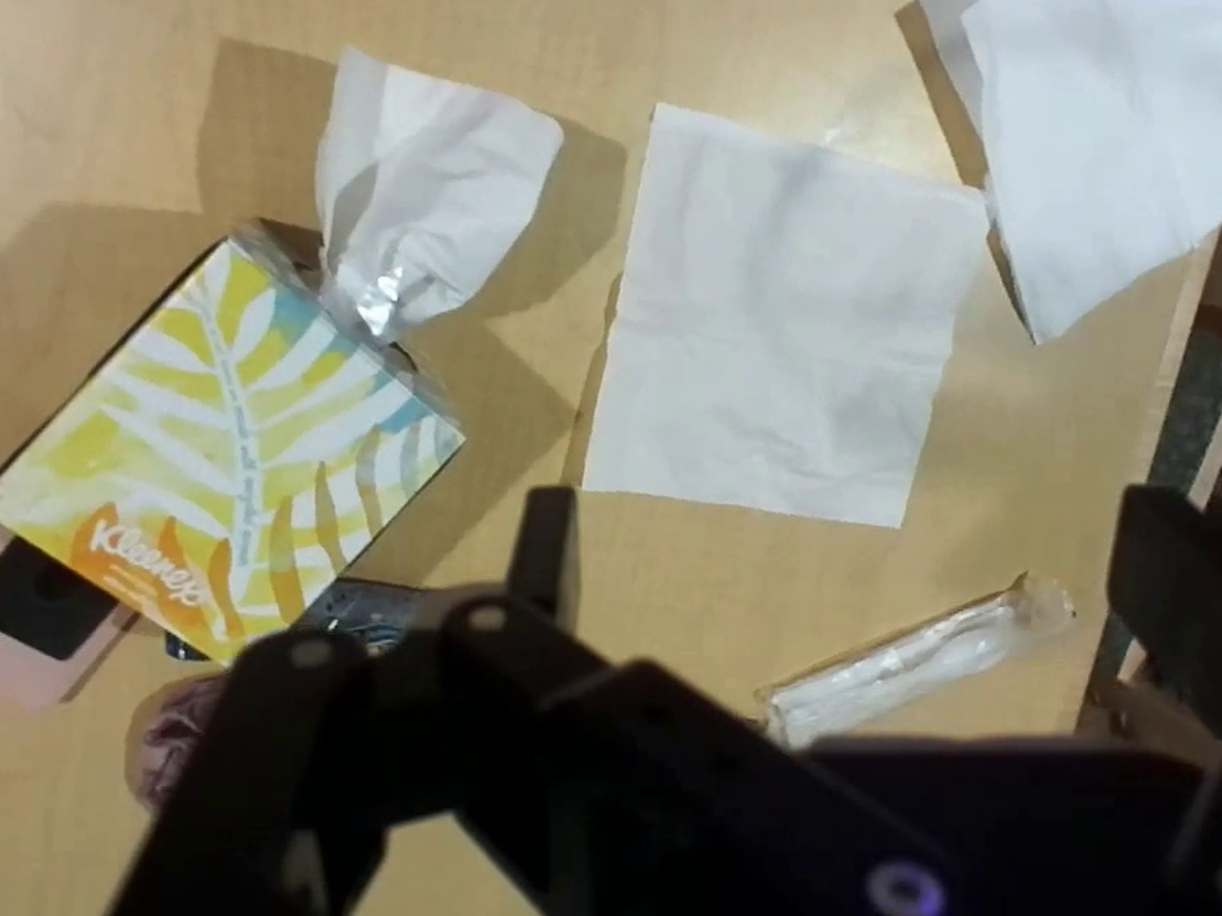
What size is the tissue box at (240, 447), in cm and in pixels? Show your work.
Actual size ≈ 13.0 cm
Edge pixels: (110, 590), (344, 336)
Size in the image = √((344 - 110)² + (590 - 336)²) = 345 px
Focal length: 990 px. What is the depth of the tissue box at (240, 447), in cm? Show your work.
Depth = focal length · actual size / size in the image = 990 · 13.0 / 345 = 37.3 cm
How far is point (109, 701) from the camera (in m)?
0.50
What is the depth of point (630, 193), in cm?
50.2
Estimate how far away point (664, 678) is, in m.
0.10
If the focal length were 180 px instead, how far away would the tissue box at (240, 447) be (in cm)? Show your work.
Depth = focal length · actual size / size in the image = 180 · 13.0 / 345 = 6.8 cm
